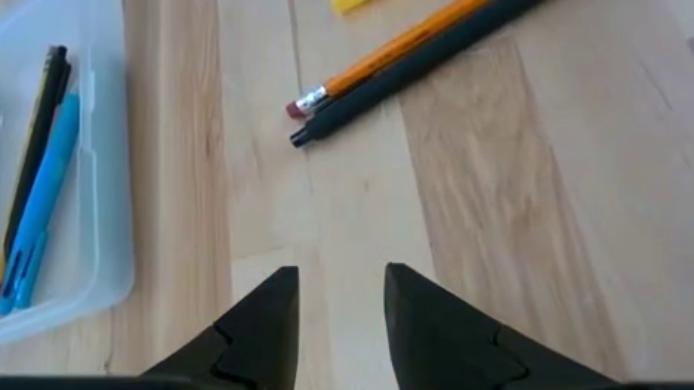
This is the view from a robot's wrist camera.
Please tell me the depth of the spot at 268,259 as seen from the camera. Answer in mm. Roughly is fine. Its depth is about 199 mm.
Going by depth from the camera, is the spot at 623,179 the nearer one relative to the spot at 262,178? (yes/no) Yes.
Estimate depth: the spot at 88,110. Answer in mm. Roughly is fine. I'd estimate 229 mm.
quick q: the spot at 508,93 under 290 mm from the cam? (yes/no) Yes.
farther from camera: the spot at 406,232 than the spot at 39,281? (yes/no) No.
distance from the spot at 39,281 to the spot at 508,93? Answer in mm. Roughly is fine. Best guess: 262 mm.
